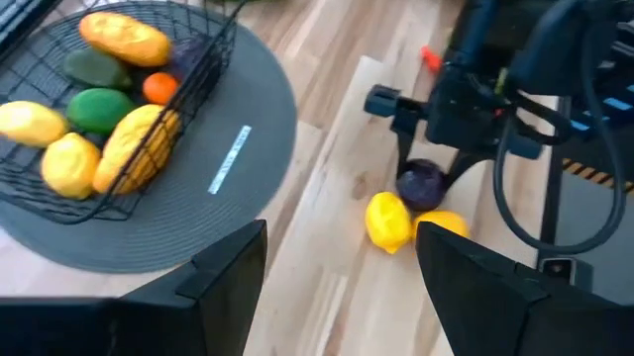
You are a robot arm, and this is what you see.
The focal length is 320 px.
Suppose a toy car drives from the mango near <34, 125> straight to the photo's left side. Does it have to cross the middle of the photo?
A: yes B: no
B
Reading the image from right to left, which do you come to first, the green fruit near <97, 108> or the yellow lemon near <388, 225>?
A: the yellow lemon B: the green fruit
A
If a pointer landed on the yellow lemon when it was meant for the mango, which direction would correct it, right or left?
A: left B: right
A
When adding a border on one side to centre the green fruit near <97, 108>, which side is left without a border, left or right?
A: left B: right
B
